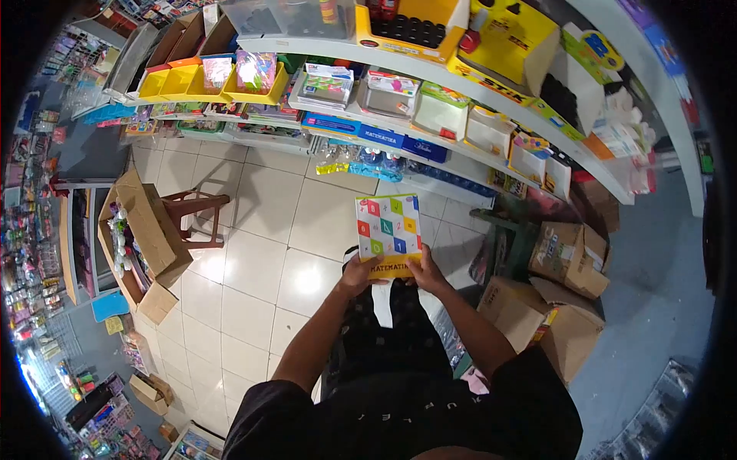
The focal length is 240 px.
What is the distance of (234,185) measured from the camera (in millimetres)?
1279

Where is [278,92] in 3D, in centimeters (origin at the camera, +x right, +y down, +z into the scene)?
(-21.5, -37.2, 51.1)

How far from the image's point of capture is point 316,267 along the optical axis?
2.483 metres

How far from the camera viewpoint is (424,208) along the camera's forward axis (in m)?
1.291

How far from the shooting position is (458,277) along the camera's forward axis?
135.4 centimetres

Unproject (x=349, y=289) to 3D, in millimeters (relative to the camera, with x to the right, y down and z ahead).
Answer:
(-26, 126, 526)

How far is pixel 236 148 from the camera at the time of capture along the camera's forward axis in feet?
4.091

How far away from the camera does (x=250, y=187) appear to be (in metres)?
1.281

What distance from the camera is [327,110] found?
55.5 cm

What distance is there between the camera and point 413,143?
0.788 m

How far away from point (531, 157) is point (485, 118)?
7.82 inches

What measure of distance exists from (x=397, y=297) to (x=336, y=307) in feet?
2.077

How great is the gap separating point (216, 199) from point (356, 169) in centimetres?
80.7

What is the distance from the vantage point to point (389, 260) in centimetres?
59.1

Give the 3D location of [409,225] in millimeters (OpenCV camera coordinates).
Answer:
(125, -23, 600)

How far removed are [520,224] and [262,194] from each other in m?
1.337

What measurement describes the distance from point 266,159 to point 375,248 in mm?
1006

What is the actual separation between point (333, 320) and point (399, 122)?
510 millimetres
